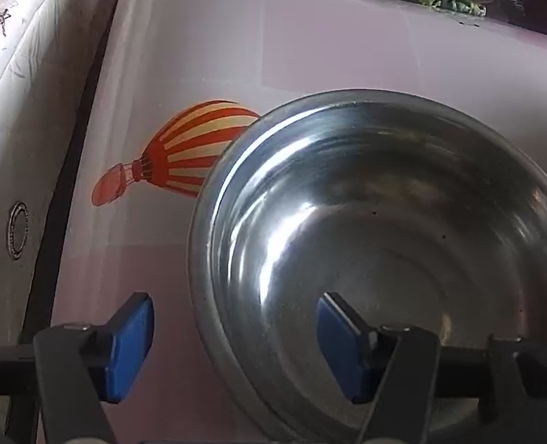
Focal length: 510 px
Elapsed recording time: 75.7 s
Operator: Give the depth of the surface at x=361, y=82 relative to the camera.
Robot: 11.3 in
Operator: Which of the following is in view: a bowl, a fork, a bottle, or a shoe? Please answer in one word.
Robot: Bowl
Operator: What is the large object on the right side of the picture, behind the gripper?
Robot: A metal bowl
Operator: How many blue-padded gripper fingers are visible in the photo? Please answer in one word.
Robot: Two
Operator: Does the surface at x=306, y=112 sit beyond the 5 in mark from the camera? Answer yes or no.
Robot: yes
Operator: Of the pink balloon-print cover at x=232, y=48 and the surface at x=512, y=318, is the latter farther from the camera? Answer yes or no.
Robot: no
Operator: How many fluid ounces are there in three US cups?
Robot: There are 24 US fluid ounces in three US cups.
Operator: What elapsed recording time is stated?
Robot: 75.7 seconds
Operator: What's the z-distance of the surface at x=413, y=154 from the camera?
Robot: 8.0 in
